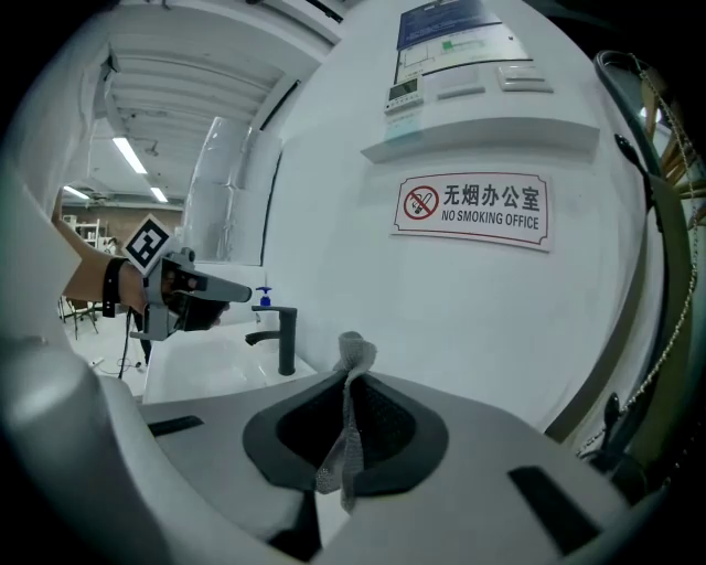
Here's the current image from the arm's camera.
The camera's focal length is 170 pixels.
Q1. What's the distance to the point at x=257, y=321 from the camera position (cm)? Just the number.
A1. 46

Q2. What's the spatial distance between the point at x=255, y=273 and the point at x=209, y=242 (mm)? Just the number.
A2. 245

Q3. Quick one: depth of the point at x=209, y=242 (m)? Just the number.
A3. 0.56

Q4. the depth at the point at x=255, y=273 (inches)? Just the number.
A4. 27

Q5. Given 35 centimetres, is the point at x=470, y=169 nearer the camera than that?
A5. Yes

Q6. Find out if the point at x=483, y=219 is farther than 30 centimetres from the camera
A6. No

